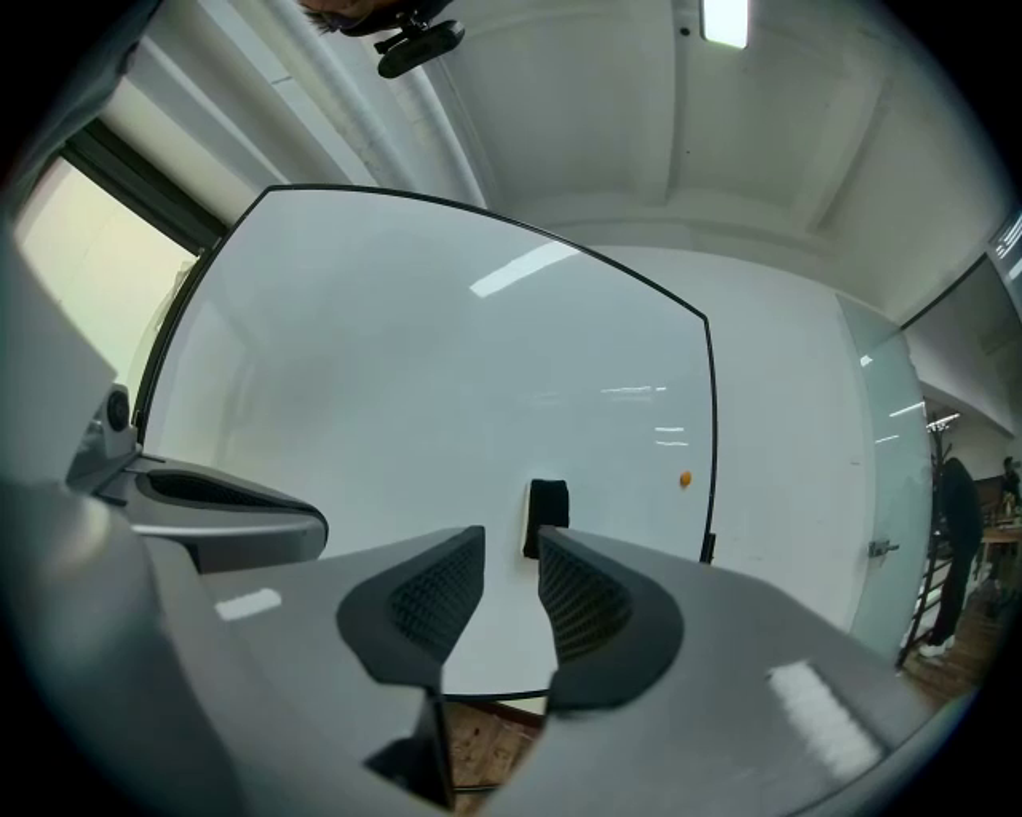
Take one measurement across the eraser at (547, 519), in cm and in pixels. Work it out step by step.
True span ≈ 6.1 cm
Edges: (524, 519), (569, 519)
Span in the image = 569 − 524 = 45 px
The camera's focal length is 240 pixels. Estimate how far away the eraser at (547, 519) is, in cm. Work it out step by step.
Depth = focal length × true span ÷ span in the image = 240 × 6.1 ÷ 45 = 32.5 cm
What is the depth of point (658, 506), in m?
0.41
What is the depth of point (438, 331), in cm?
35.0
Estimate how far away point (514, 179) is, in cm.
147.1
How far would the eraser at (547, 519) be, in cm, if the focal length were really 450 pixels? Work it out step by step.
Depth = focal length × true span ÷ span in the image = 450 × 6.1 ÷ 45 = 61.0 cm
